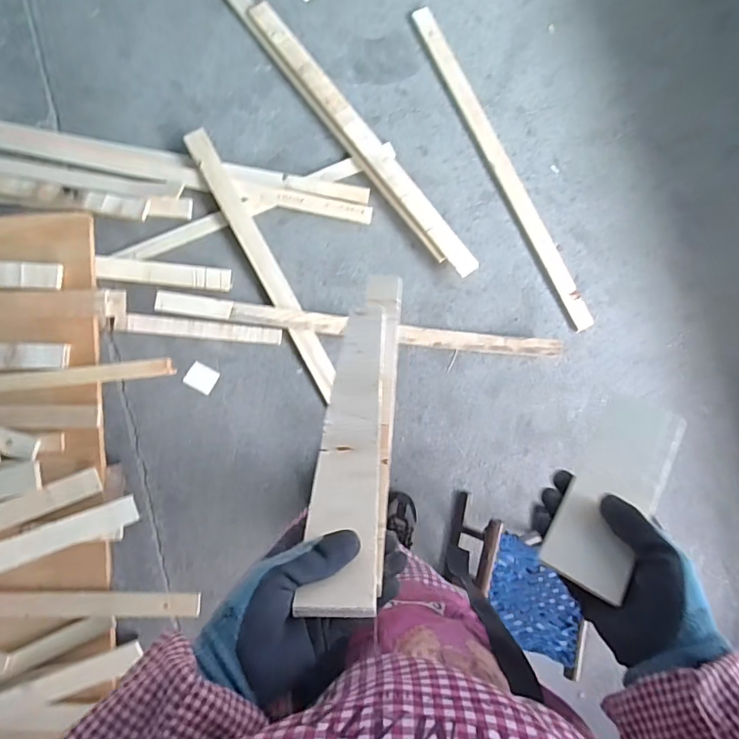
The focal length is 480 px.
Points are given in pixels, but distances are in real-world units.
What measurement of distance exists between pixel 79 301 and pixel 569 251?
3.751 ft

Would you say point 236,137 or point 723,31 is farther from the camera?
point 723,31

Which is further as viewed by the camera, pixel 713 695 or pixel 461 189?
pixel 461 189

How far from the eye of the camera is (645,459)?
1.214 meters

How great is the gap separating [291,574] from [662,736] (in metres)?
0.243

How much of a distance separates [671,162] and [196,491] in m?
1.460

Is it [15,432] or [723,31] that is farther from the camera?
[723,31]

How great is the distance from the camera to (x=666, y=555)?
32.6cm

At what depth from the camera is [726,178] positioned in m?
1.227

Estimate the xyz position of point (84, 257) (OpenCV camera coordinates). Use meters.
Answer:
(-0.586, -0.232, 1.024)

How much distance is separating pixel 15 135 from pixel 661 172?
160.8 centimetres

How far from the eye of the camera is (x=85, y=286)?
40.81 inches

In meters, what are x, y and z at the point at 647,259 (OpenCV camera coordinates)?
(0.728, -0.290, 1.223)

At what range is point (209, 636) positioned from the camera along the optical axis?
30.1 cm

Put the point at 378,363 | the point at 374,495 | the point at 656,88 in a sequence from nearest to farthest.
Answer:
the point at 374,495 → the point at 378,363 → the point at 656,88

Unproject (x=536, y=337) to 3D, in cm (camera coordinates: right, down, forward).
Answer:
(42.7, -8.4, 120.7)

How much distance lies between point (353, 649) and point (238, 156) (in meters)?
1.164

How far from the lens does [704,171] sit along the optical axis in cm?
122.7

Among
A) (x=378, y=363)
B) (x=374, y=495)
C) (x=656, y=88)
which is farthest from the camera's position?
(x=656, y=88)

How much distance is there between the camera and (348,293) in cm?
119.9

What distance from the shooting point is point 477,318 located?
1215mm

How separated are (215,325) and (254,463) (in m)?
0.340

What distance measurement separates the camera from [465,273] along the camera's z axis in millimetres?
1178
